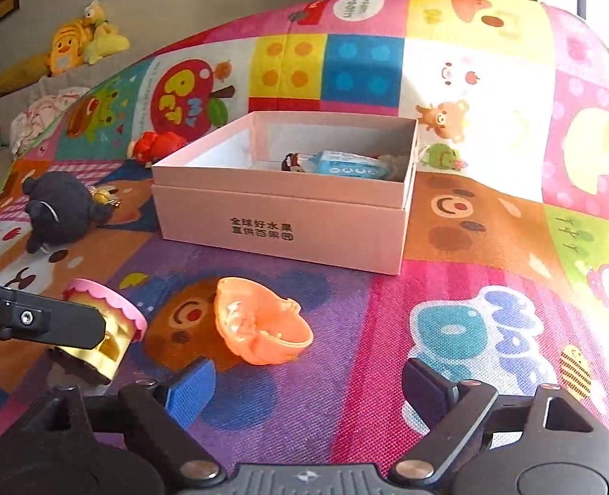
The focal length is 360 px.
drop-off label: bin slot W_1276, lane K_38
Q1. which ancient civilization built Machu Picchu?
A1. The Inca built it in the 15th century.

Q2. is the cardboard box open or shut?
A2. It's open at the top.

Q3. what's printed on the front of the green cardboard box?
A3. The box is pink; it has dark Chinese text.

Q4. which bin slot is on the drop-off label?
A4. W_1276

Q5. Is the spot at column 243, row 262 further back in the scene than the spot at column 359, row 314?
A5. Yes.

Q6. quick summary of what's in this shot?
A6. A gripper faces a colorful cartoon-patterned mat with a box, an orange plastic item, a gold item with a pink scalloped rim and a dark plush toy on it.

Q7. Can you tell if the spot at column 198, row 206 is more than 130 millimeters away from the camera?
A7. Yes.

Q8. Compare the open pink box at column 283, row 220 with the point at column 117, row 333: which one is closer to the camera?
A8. The point at column 117, row 333.

